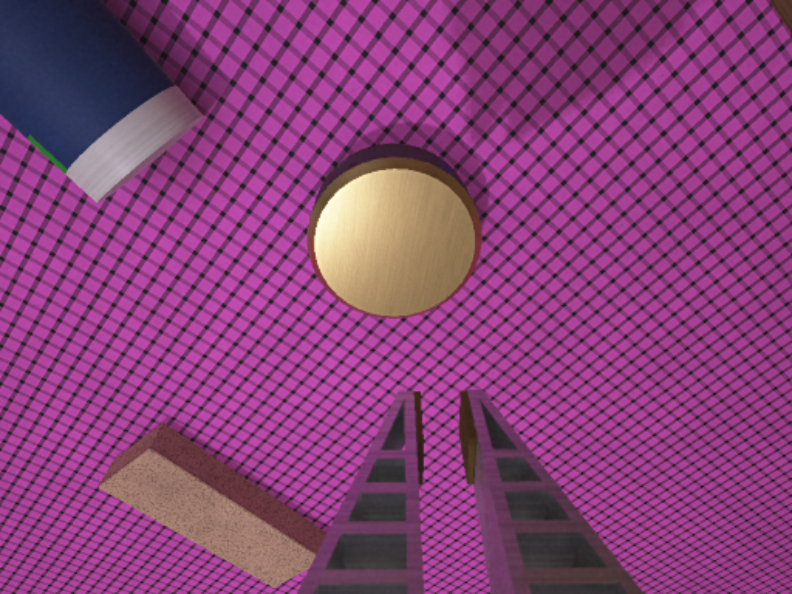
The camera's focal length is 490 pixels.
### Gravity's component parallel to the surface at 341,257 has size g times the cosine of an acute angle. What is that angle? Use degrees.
Approximately 90°.

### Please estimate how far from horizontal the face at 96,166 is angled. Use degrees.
Approximately 8°.

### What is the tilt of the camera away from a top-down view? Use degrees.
Approximately 30°.

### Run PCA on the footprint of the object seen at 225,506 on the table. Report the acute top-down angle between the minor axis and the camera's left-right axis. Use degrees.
Approximately 35°.

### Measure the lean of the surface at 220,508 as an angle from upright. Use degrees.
Approximately 90°.

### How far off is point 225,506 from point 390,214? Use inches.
Approximately 9.7 inches.

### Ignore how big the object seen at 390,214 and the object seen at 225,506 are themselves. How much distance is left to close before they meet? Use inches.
Approximately 6.6 inches.

